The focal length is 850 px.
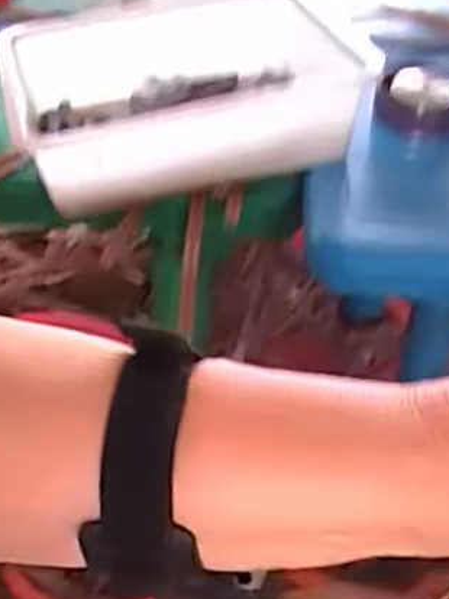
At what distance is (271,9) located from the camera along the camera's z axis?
746 millimetres

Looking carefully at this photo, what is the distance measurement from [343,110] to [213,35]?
0.18m

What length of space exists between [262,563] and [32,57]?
56.8 centimetres

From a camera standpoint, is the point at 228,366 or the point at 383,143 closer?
the point at 228,366

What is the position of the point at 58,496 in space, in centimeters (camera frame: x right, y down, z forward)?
(-5.0, 5.8, 25.8)

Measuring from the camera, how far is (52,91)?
0.75 m

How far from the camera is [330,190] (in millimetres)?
646

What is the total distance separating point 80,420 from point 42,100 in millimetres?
551

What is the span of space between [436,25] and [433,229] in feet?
1.28

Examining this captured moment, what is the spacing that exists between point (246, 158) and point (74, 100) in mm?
222

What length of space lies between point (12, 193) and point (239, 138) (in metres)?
0.20

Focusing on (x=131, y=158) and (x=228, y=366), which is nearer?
(x=228, y=366)

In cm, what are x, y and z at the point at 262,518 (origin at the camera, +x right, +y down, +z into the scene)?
(1.0, 6.2, 25.2)

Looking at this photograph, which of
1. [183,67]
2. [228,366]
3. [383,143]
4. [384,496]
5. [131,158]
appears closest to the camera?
[384,496]

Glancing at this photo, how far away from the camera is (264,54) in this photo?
75.5 centimetres

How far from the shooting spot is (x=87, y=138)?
0.57 m

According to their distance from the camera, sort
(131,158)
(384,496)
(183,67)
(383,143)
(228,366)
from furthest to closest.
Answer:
(183,67) > (383,143) > (131,158) > (228,366) > (384,496)

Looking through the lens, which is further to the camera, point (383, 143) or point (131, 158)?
point (383, 143)

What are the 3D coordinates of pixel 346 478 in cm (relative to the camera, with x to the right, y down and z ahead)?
(3.3, 4.9, 24.5)

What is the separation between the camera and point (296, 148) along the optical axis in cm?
63.5

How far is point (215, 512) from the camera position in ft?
0.83

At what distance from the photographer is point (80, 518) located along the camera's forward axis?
0.856 ft

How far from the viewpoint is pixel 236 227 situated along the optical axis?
674 mm
